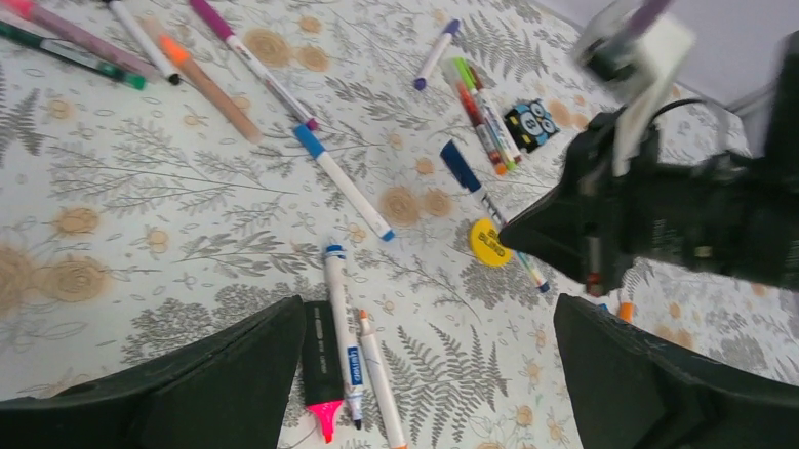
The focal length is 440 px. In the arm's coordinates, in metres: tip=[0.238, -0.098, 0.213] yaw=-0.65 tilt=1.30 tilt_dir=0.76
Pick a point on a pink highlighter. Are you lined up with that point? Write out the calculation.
Pink highlighter: at (58, 28)
Going straight down, the gripper lands at: (294, 370)
Offset right in the picture ≈ -0.189 m
Offset up in the picture ≈ 0.219 m
Picture right, in the arm's axes = (cos(yaw), sin(yaw)) = (cos(-0.65), sin(-0.65)) = (0.796, -0.605)
Picture up, in the arm's axes = (-sin(yaw), cos(yaw)) = (0.605, 0.796)
Move = offset right * picture right + offset up * picture up = -0.189 * (0.796, -0.605) + 0.219 * (0.605, 0.796) = (-0.018, 0.289) m
New position = tip + move = (0.238, -0.098) + (-0.018, 0.289) = (0.220, 0.191) m
Distance to move = sqrt((-0.018)^2 + 0.289^2) = 0.290 m
Lined up (within 0.02 m)? 0.290 >= 0.02, so no
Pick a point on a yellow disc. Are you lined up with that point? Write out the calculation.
Yellow disc: at (493, 255)
Going straight down, the gripper lands at: (294, 370)
Offset right in the picture ≈ 0.177 m
Offset up in the picture ≈ 0.119 m
Picture right, in the arm's axes = (cos(yaw), sin(yaw)) = (cos(-0.65), sin(-0.65)) = (0.796, -0.605)
Picture up, in the arm's axes = (-sin(yaw), cos(yaw)) = (0.605, 0.796)
Move = offset right * picture right + offset up * picture up = 0.177 * (0.796, -0.605) + 0.119 * (0.605, 0.796) = (0.213, -0.012) m
New position = tip + move = (0.238, -0.098) + (0.213, -0.012) = (0.451, -0.110) m
Distance to move = sqrt(0.213^2 + (-0.012)^2) = 0.213 m
Lined up (within 0.02 m)? 0.213 >= 0.02, so no
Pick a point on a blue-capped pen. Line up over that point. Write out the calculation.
Blue-capped pen: at (442, 43)
Going straight down, the gripper lands at: (294, 370)
Offset right in the picture ≈ 0.117 m
Offset up in the picture ≈ 0.359 m
Picture right, in the arm's axes = (cos(yaw), sin(yaw)) = (cos(-0.65), sin(-0.65)) = (0.796, -0.605)
Picture up, in the arm's axes = (-sin(yaw), cos(yaw)) = (0.605, 0.796)
Move = offset right * picture right + offset up * picture up = 0.117 * (0.796, -0.605) + 0.359 * (0.605, 0.796) = (0.310, 0.215) m
New position = tip + move = (0.238, -0.098) + (0.310, 0.215) = (0.548, 0.117) m
Distance to move = sqrt(0.310^2 + 0.215^2) = 0.377 m
Lined up before the move (within 0.02 m)? 0.377 >= 0.02, so no
